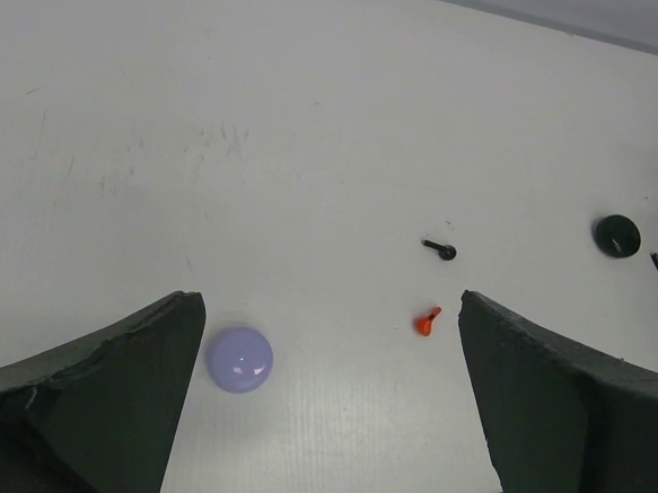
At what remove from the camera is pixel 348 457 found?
0.347 m

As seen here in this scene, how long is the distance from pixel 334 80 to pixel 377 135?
7.3 centimetres

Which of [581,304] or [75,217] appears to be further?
[581,304]

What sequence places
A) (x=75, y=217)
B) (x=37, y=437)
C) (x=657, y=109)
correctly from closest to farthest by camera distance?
(x=37, y=437) → (x=75, y=217) → (x=657, y=109)

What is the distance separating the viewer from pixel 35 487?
0.231ft

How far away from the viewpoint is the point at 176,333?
0.126 m

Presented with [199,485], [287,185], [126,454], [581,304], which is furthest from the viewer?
[581,304]

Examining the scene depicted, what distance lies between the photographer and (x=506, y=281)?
0.437 meters

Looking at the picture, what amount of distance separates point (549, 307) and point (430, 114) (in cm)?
23.4

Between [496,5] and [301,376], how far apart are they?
1.732ft

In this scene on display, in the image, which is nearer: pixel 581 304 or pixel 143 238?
pixel 143 238

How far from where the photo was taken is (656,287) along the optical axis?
488mm

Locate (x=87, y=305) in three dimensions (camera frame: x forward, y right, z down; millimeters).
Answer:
(329, -181, 44)

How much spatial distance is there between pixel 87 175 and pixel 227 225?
119mm

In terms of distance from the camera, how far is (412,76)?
484 mm

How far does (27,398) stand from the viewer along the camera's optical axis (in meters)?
0.066

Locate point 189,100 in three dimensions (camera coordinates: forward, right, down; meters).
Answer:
(0.402, -0.128, -0.133)

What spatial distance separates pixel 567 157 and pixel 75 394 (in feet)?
1.822

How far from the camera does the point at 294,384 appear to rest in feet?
1.156

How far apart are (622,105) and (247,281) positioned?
53.3 centimetres

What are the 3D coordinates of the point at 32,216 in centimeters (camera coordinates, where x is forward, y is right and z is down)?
(33.6, -22.8, -2.3)

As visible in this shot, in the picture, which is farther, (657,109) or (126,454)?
(657,109)

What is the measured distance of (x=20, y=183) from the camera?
341mm
